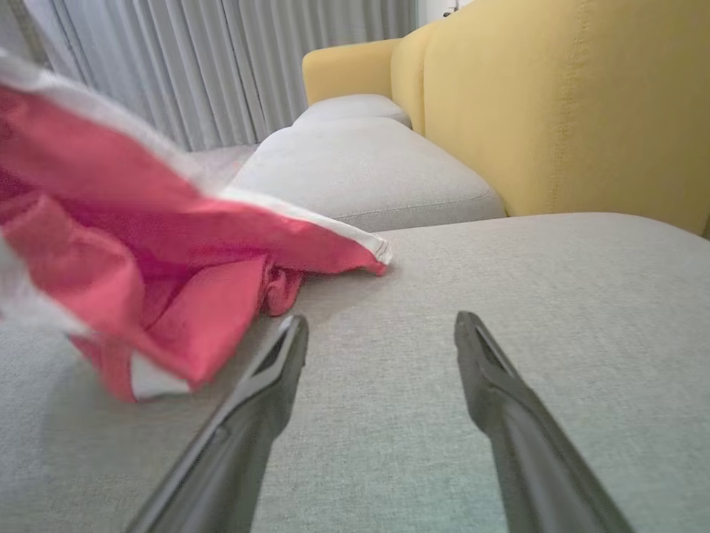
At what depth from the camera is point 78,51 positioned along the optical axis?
332.5 centimetres

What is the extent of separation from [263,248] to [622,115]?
1.717 ft

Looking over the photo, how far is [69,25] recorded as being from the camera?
3.238 metres

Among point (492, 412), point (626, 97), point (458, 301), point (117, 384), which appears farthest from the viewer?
point (626, 97)

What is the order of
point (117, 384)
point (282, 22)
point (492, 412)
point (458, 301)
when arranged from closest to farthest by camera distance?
point (492, 412) → point (117, 384) → point (458, 301) → point (282, 22)

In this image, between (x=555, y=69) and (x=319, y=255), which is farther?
(x=555, y=69)

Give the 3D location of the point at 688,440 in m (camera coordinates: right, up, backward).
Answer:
(0.163, -0.084, -0.157)

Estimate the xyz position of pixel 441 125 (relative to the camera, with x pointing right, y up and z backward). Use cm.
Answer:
(28.3, 45.6, -120.5)

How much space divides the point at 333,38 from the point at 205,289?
361.3cm

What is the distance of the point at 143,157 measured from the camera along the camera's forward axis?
0.238 metres

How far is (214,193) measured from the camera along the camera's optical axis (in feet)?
0.862

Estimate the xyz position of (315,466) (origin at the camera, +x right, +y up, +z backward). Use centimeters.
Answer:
(-2.0, -9.8, -17.3)

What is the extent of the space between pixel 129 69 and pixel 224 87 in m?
0.822

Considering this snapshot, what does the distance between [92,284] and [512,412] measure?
0.223 m

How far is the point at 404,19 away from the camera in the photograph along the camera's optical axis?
322.7cm

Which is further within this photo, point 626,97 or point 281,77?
point 281,77

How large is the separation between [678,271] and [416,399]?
0.264 m

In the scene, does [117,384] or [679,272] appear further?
[679,272]

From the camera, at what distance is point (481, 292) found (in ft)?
0.932

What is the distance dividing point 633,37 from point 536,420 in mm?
595

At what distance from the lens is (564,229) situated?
390 millimetres

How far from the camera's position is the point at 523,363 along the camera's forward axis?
21.3 cm

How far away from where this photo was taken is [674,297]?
25.5cm
